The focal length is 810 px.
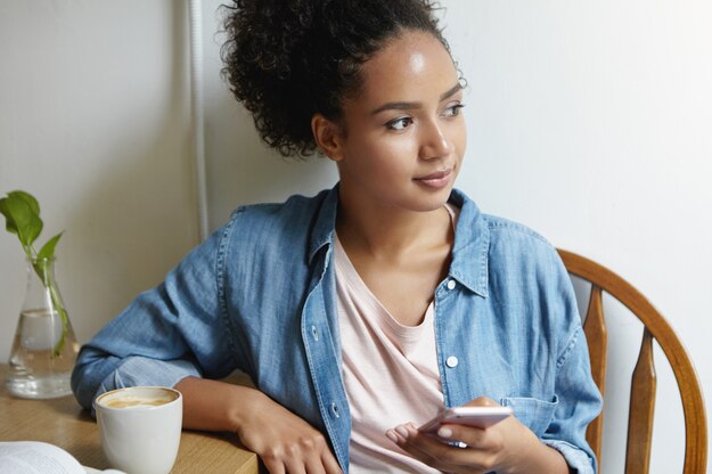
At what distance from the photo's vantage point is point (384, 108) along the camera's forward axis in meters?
1.02

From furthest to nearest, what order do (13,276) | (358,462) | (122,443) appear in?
(13,276) > (358,462) > (122,443)

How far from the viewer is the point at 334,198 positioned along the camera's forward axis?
119 centimetres

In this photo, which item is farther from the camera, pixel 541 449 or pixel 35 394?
pixel 35 394

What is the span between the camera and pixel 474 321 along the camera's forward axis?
1079mm

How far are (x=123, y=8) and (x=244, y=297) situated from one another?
584 mm

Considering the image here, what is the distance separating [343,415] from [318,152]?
1.45 ft

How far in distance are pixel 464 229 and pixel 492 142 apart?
0.18 meters

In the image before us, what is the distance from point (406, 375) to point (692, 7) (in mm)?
642

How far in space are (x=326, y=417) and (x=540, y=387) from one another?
0.29 m

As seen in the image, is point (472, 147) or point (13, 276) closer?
point (472, 147)

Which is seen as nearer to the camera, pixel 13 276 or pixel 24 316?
pixel 24 316

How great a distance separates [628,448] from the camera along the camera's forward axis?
118 centimetres

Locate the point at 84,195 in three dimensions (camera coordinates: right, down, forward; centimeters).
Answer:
(-48, -7, 144)

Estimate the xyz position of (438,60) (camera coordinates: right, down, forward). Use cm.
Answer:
(10, -22, 104)

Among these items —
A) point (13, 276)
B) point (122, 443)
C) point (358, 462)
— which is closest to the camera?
point (122, 443)

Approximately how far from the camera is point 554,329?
1.08m

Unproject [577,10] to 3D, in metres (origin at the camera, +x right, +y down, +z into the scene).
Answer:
(0.32, -0.33, 1.17)

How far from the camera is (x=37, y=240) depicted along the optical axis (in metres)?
1.48

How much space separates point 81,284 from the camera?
4.79 ft

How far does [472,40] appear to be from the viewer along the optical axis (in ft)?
4.00

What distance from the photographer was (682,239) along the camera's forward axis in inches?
46.1

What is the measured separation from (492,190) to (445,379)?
0.33m
